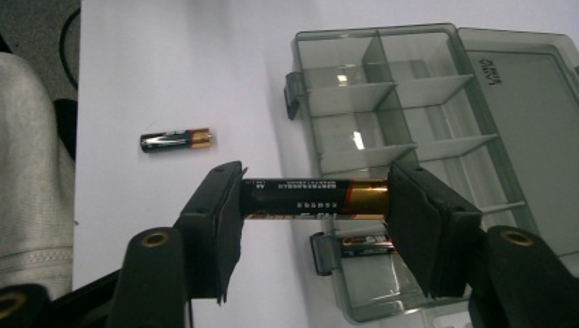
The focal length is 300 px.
(1) how wide would u say the battery at pixel (276,198) is
Roughly is fine. Use a full sentence.
Solution: The width across the battery at pixel (276,198) works out to 0.01 m.
(2) The battery at pixel (276,198) — real length? Roughly is fine. Use a full sentence.
Solution: Measured end to end, the battery at pixel (276,198) is approximately 0.04 m.
(3) Where along the depth axis is the battery at pixel (276,198), counting from the camera? Roughly is fine. Use a full sentence.
Solution: The scene depth at the battery at pixel (276,198) is 0.08 m.
